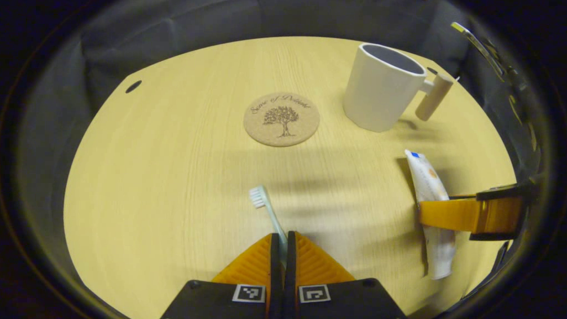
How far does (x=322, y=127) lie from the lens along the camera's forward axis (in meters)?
0.221

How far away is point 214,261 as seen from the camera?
0.461 ft

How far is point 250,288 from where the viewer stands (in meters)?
0.061

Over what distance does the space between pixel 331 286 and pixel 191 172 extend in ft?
0.648

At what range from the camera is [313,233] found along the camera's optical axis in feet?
0.510

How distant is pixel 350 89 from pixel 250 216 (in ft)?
0.686

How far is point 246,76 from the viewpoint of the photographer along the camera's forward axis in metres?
0.292

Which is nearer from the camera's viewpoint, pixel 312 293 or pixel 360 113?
pixel 312 293

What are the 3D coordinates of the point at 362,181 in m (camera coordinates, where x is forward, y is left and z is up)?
(0.182, -0.089, -0.027)

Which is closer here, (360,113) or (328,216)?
(328,216)

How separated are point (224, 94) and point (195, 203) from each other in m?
0.202

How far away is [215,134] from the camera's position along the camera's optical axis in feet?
0.728

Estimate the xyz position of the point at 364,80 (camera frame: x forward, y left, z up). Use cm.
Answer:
(16.4, -9.1, 10.1)

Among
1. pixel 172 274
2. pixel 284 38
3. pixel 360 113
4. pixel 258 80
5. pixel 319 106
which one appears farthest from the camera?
pixel 284 38

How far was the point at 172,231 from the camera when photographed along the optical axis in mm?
156

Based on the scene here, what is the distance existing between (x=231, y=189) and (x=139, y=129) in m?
0.244

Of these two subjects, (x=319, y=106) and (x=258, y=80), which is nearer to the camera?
(x=319, y=106)

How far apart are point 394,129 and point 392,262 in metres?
0.203

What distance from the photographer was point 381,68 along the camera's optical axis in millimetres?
134

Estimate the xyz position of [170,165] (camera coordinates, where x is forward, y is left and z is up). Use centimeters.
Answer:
(20.0, 15.2, -0.8)

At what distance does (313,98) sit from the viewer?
25.1 cm

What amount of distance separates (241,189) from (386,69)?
0.210 m

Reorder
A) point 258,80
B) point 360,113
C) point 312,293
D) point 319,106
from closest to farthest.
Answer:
point 312,293 → point 360,113 → point 319,106 → point 258,80
